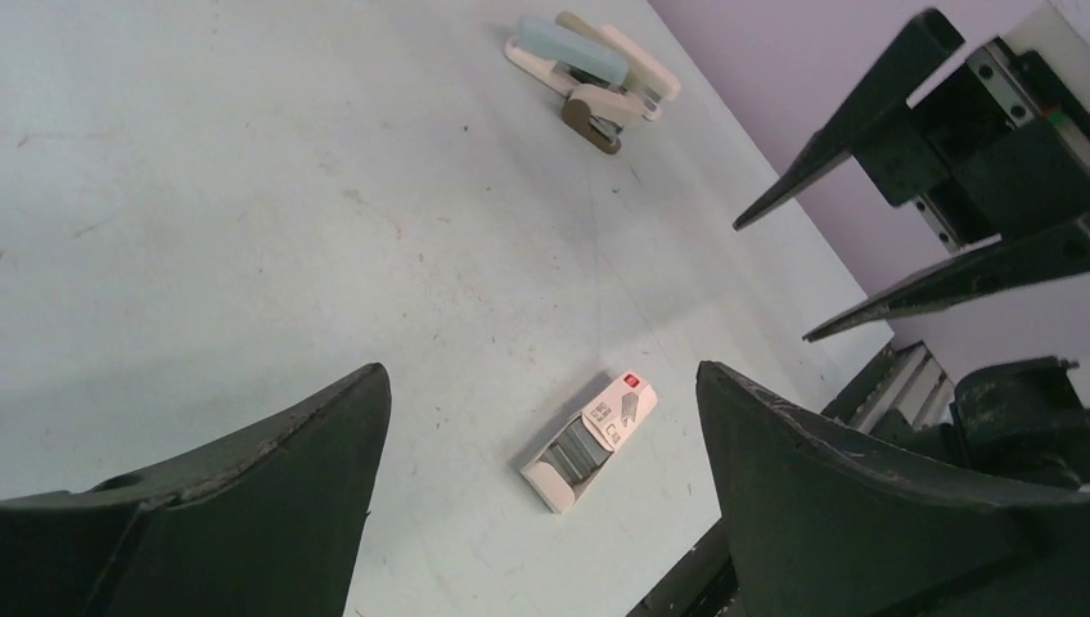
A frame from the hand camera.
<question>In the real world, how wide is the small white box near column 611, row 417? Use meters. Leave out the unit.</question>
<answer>0.031</answer>
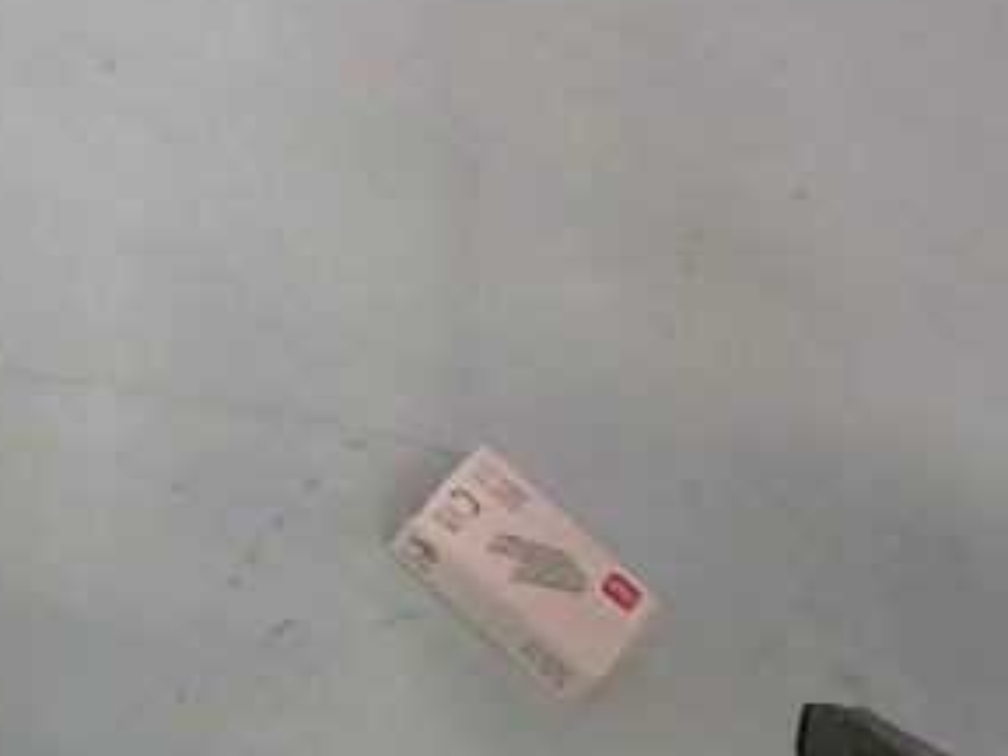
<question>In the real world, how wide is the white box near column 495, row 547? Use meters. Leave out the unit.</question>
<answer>0.032</answer>
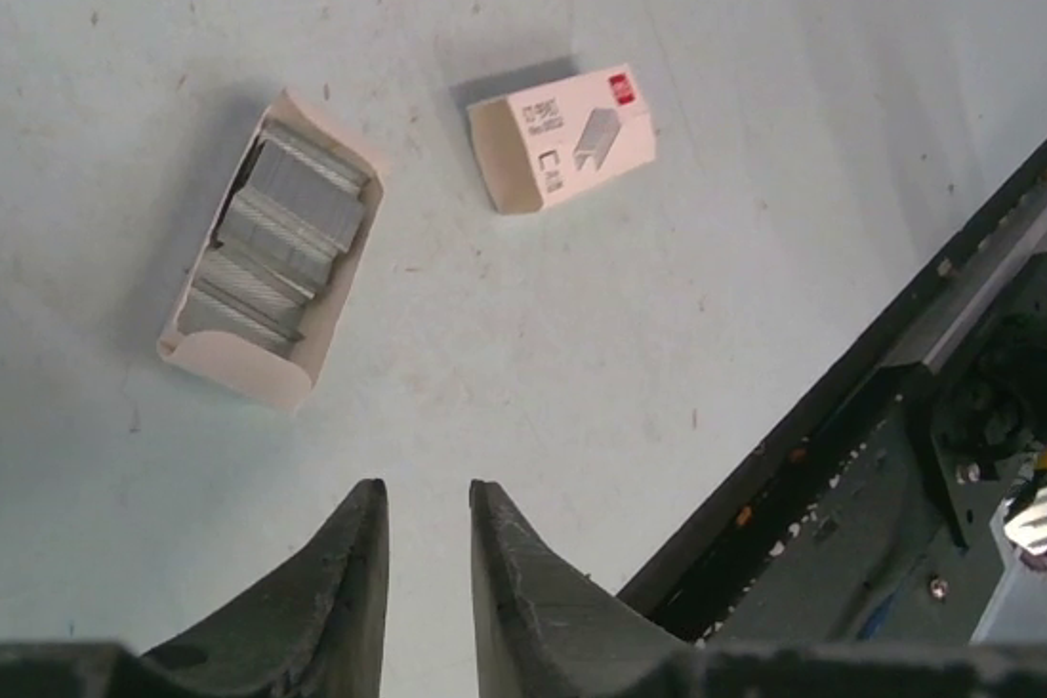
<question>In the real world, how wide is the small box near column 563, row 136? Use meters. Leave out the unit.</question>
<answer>0.029</answer>
